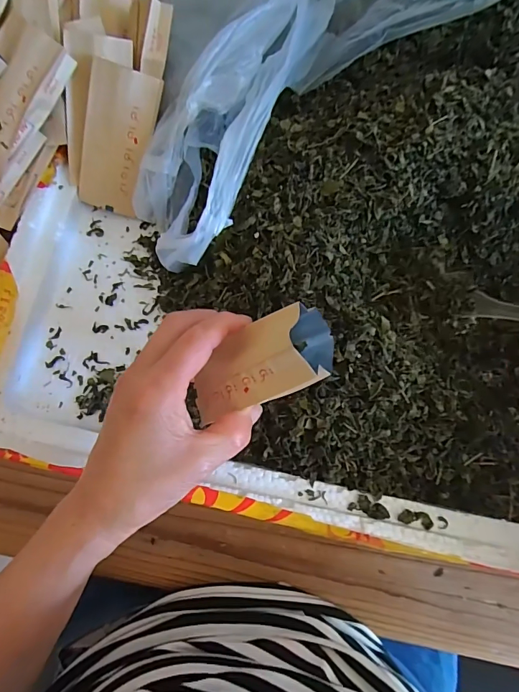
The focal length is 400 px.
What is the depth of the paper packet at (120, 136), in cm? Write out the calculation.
Edge pixels: (128, 68), (99, 207)
Actual size ≈ 11.7 cm
Apparent size = sqrt((128 - 99)^2 + (207 - 68)^2) = 142 px
Depth = focal length * actual size / apparent size = 400 * 11.7 / 142 = 33.0 cm
